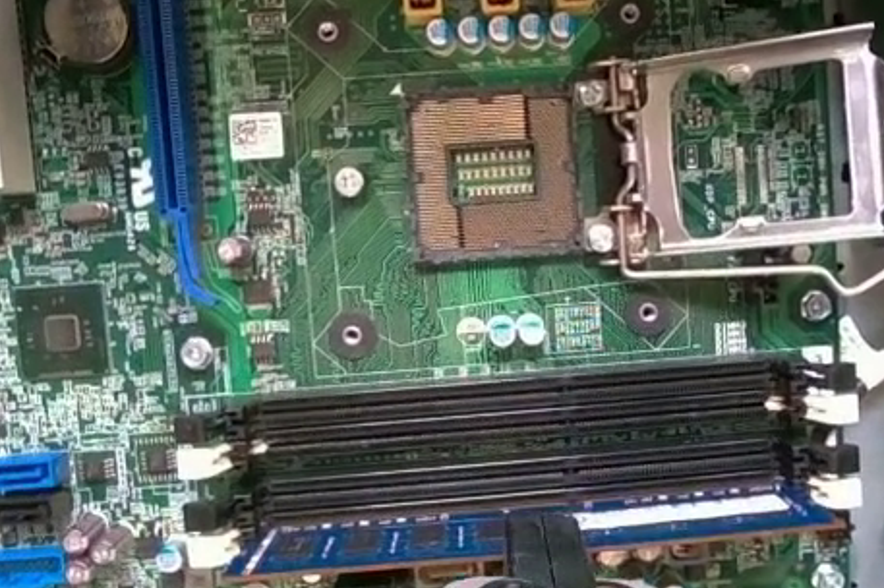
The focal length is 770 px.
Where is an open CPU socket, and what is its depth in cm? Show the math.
Position in the image: (472, 175)
Edges: (489, 93), (500, 259)
Span in pixels = √((500 − 489)² + (259 − 93)²) = 166 px
Actual span ≈ 4.1 cm
Depth = focal length × actual span ÷ span in pixels = 770 × 4.1 ÷ 166 = 19.0 cm
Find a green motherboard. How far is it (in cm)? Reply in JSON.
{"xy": [353, 275], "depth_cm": 19.0}
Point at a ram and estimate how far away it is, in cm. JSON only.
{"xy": [378, 540], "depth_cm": 18.0}
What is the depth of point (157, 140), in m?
0.179
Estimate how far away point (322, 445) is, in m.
0.187
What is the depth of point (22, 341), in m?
0.187
